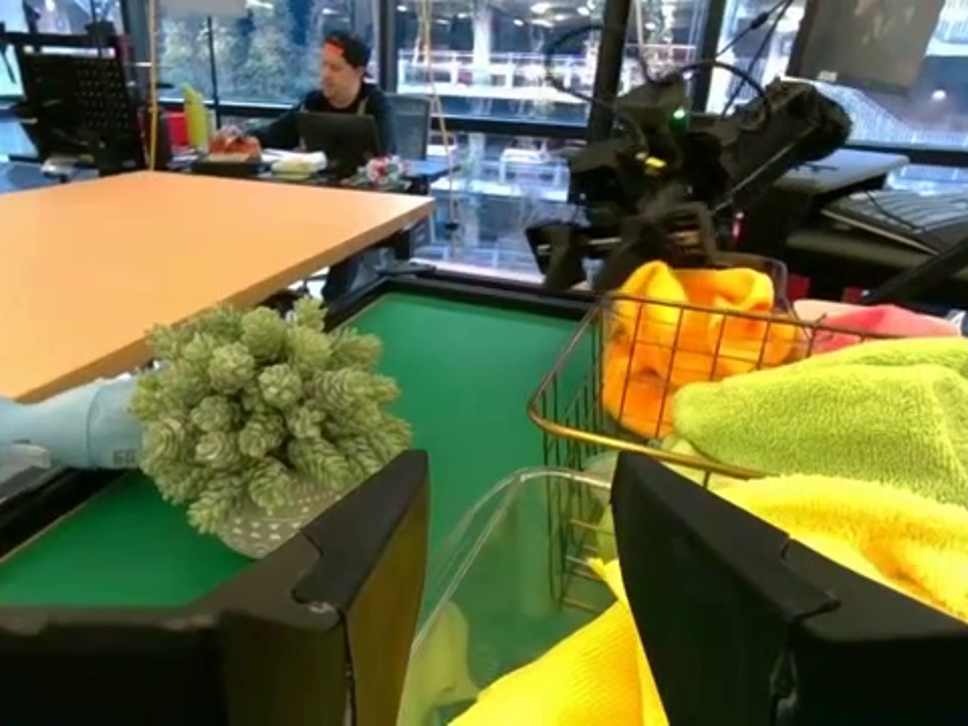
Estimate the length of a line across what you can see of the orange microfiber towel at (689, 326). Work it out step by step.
Physical size ≈ 15.7 cm
Edges: (603, 381), (767, 278)
Apparent size = √((767 - 603)² + (381 - 278)²) = 194 px
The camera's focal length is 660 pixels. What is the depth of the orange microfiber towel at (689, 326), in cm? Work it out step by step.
Depth = focal length · physical size / apparent size = 660 · 15.7 / 194 = 53.4 cm
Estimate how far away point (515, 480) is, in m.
0.289
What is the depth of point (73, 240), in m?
0.936
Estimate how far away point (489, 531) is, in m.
0.280
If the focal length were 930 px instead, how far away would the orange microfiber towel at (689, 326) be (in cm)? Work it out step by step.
Depth = focal length · physical size / apparent size = 930 · 15.7 / 194 = 75.3 cm
